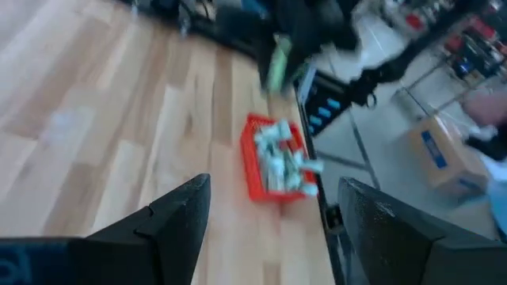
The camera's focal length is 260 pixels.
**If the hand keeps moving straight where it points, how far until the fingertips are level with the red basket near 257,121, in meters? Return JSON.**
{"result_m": 0.355}

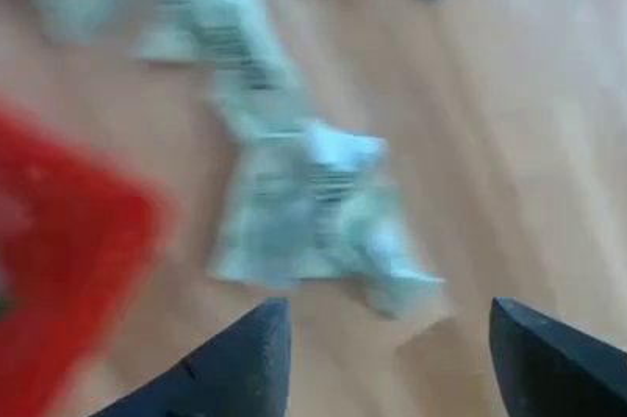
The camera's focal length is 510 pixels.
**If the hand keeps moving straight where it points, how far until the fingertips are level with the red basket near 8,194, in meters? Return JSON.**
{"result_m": 0.067}

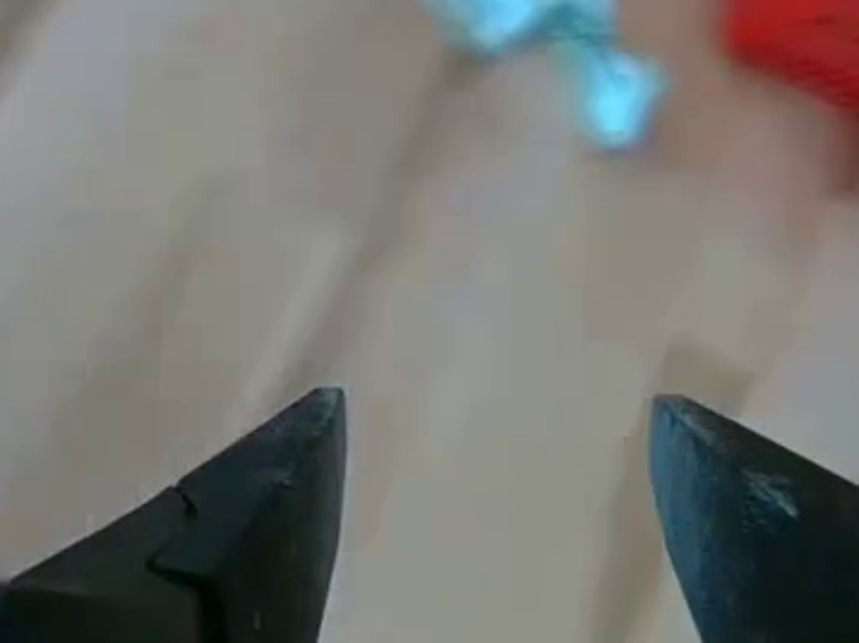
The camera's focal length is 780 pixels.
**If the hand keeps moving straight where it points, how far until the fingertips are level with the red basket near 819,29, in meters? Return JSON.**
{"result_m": 0.120}

